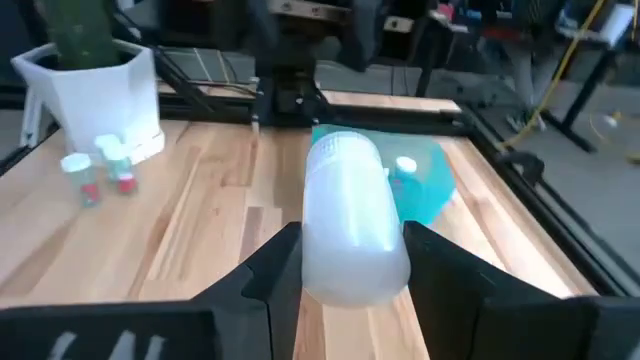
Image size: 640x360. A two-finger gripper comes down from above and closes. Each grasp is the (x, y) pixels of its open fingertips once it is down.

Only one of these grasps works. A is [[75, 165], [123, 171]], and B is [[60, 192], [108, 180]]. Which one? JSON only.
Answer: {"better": "B", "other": "slips"}

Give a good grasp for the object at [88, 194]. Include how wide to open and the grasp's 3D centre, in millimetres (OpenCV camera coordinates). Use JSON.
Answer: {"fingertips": [[59, 189], [107, 175]], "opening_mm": 47, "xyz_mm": [-277, 2, 365]}

